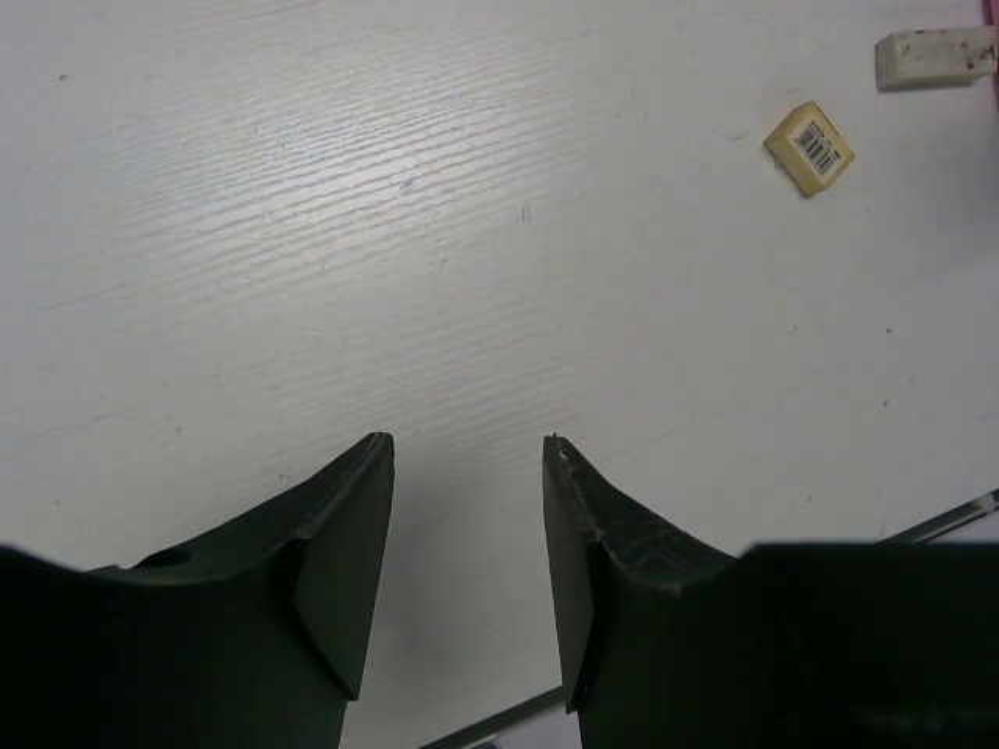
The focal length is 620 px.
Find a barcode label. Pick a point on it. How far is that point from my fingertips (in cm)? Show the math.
Where the fingertips would meet: at (465, 449), depth ≈ 14.9 cm
Barcode label: at (814, 144), depth ≈ 26.1 cm
Forward = object depth - fingertip depth = 26.1 - 14.9 = 11.2 cm
Right of the fingertips ≈ 14.6 cm
Down from the fingertips ≈ -11.8 cm
Total distance = √(forward² + right² + down²) = √(11.2² + 14.6² + (-11.8)²) = 21.9 cm
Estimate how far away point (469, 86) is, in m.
0.241
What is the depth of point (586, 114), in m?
0.252
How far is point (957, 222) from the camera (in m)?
0.295
